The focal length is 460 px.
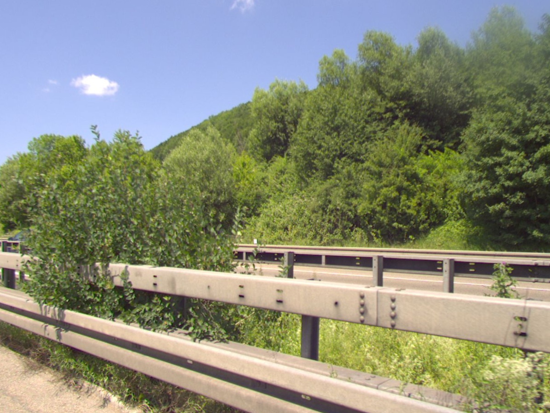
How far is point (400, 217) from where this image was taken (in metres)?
26.7

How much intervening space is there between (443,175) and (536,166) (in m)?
7.13

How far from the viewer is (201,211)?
4.08 metres

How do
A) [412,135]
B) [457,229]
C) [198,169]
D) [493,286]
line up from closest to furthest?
[493,286]
[457,229]
[412,135]
[198,169]

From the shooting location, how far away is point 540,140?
64.6ft

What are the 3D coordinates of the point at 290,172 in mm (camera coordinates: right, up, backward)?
(1229, 2544, -35520)

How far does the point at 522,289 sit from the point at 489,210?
1970cm

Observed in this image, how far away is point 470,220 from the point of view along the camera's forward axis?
24.8m

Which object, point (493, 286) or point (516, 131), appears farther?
point (516, 131)

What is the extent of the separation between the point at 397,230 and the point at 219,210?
23620 mm

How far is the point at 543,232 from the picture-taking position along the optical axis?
2087cm

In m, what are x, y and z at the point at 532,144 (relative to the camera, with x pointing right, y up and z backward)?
(11.48, 2.67, -20.08)

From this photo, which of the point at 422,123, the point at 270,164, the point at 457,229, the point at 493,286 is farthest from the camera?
the point at 270,164

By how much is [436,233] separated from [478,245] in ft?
9.29

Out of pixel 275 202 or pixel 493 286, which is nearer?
pixel 493 286

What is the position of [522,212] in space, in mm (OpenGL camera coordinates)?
(10980, -259, -19922)

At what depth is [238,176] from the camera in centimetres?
3787

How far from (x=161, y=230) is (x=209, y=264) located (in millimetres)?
576

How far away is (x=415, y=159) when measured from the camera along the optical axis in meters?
26.5

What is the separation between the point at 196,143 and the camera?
37.6 metres

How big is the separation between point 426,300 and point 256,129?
35082mm

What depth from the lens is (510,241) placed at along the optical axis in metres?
21.0

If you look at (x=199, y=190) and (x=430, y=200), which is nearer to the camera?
(x=199, y=190)
